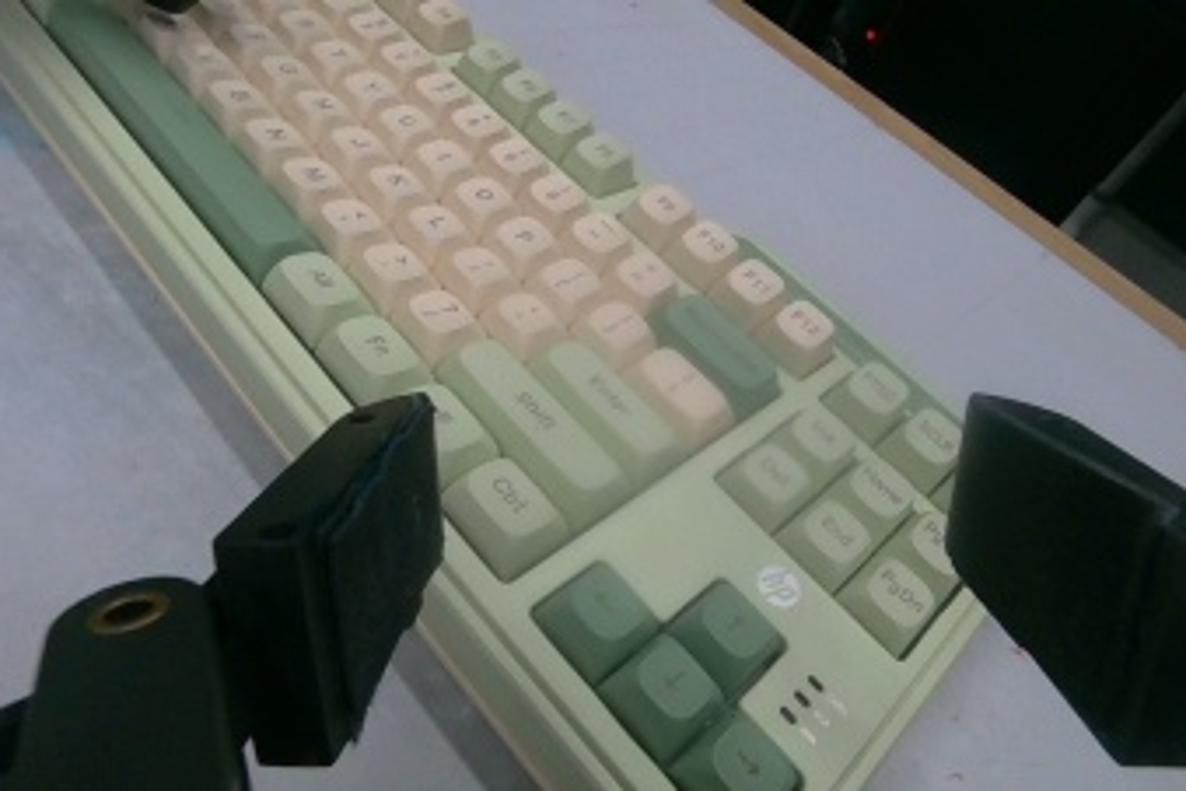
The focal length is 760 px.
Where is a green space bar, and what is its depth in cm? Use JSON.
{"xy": [253, 222], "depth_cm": 18.1}
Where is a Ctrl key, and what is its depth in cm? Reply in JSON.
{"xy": [505, 516], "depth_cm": 15.0}
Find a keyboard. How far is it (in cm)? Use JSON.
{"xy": [701, 617], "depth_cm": 15.0}
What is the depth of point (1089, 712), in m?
0.075
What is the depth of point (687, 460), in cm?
18.2
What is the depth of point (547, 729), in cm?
13.6
